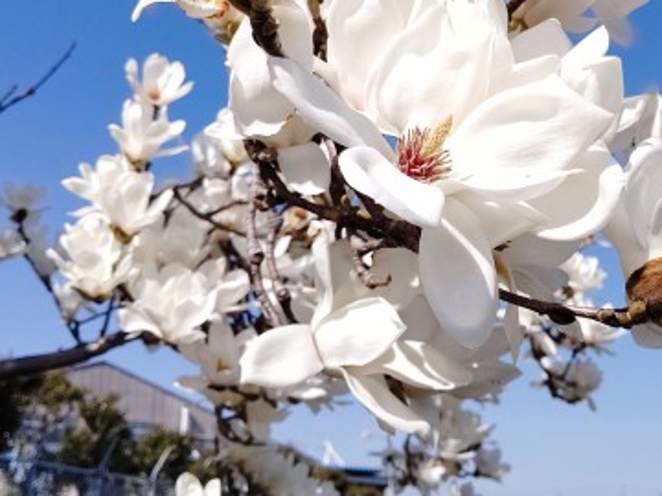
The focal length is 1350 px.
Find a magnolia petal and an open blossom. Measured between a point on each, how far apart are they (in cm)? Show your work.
Magnolia petal: pixel (525, 138), depth: about 45.8 cm
Open blossom: pixel (447, 127), depth: about 47.0 cm
Offset across the image: about 2.6 cm
Depth offset = 47.0 - 45.8 = 1.2 cm
Straight-line distance = sqrt(offset across the image^2 + depth offset^2) = sqrt(2.6^2 + 1.2^2) = 2.9 cm
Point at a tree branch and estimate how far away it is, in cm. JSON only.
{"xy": [48, 359], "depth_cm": 113.9}
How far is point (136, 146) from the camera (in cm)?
122.6
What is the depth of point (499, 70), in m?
0.48
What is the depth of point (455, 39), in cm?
47.1
